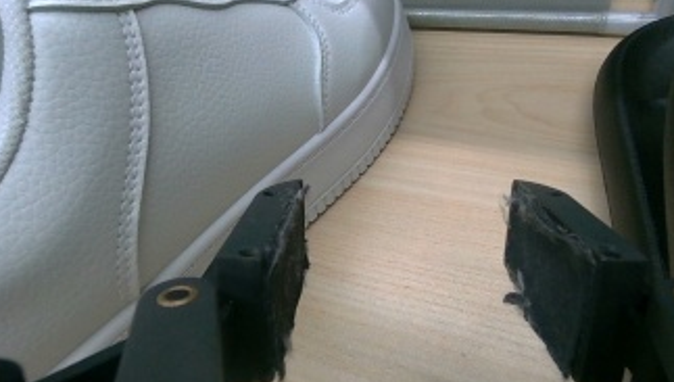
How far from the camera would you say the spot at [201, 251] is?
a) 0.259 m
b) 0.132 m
b) 0.132 m
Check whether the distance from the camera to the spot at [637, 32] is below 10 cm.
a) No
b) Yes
a) No
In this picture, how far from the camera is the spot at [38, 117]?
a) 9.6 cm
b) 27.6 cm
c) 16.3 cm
a) 9.6 cm
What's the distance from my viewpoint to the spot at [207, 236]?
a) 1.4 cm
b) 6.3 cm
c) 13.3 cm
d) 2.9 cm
c) 13.3 cm
